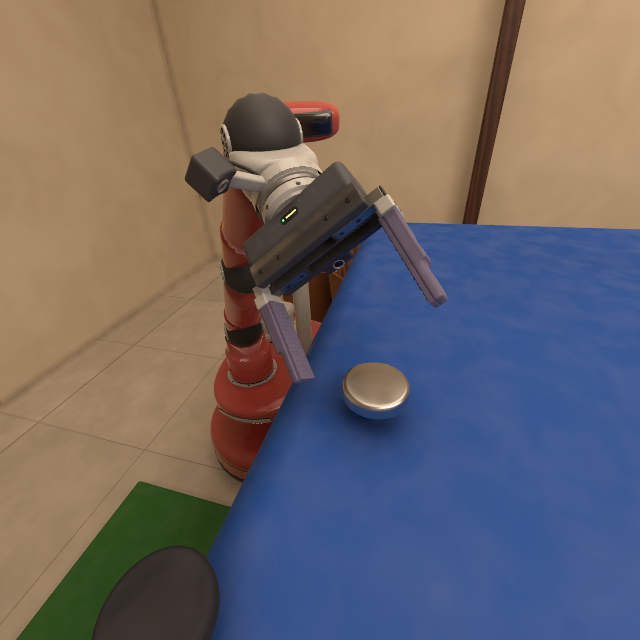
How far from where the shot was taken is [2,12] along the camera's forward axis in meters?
1.424

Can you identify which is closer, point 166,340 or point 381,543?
point 381,543

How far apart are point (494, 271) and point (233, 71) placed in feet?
8.461

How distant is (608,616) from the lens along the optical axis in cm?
16.4

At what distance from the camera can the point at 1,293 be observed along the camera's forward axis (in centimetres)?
153.2

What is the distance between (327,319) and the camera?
43.5 cm

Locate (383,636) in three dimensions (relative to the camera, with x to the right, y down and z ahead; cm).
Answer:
(3.2, 16.1, 16.2)

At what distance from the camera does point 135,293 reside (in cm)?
229.0

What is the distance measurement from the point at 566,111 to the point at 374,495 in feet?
8.492

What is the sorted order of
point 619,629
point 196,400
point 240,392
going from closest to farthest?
point 619,629, point 240,392, point 196,400

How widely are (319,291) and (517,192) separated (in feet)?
5.155

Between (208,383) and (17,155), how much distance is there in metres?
1.432

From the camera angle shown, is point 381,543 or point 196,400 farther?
point 196,400

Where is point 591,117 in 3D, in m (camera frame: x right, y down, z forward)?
(1.604, -1.196, 1.877)

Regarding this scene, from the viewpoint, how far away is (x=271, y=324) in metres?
0.271

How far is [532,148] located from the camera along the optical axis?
2.028 m

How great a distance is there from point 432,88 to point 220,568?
2.542 m

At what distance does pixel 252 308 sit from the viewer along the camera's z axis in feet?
2.430

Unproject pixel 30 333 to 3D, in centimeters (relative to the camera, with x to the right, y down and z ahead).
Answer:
(-152.1, 7.1, 167.0)

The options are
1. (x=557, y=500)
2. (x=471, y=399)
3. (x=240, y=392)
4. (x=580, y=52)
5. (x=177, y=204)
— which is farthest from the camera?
(x=177, y=204)

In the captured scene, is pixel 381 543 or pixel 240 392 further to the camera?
pixel 240 392

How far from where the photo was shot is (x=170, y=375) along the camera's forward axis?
1.703 metres

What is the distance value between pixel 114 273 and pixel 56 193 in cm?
54.5
